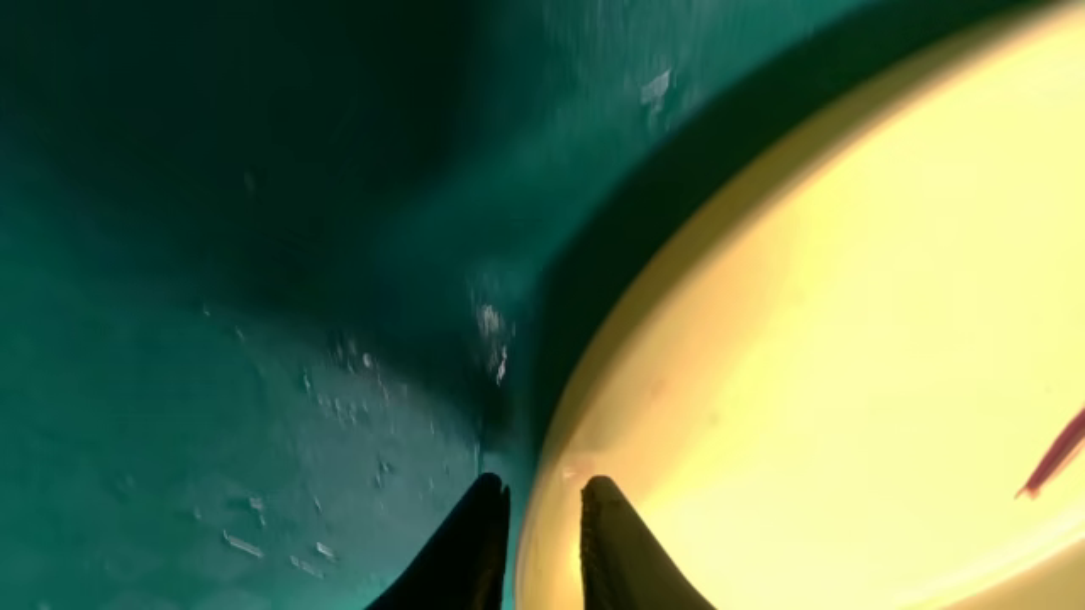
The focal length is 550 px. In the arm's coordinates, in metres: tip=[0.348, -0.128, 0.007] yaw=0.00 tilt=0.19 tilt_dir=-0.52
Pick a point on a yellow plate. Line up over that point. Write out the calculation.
Yellow plate: pixel (819, 415)
Going straight down, the gripper lands at: (532, 458)
Offset right in the image ≈ 0.055 m
Offset up in the image ≈ 0.006 m
Image right, in the arm's axes = (cos(yaw), sin(yaw)) = (cos(0.00), sin(0.00)) = (1.000, 0.000)
Image up, in the arm's axes = (-sin(yaw), cos(yaw)) = (0.000, 1.000)
Move = offset right * image right + offset up * image up = 0.055 * (1.000, 0.000) + 0.006 * (0.000, 1.000) = (0.055, 0.006) m
Target = tip + move = (0.348, -0.128) + (0.055, 0.006) = (0.403, -0.122) m
Length of the move = sqrt(0.055^2 + 0.006^2) = 0.055 m
Lined up to begin with (within 0.02 m)? 0.055 >= 0.02, so no
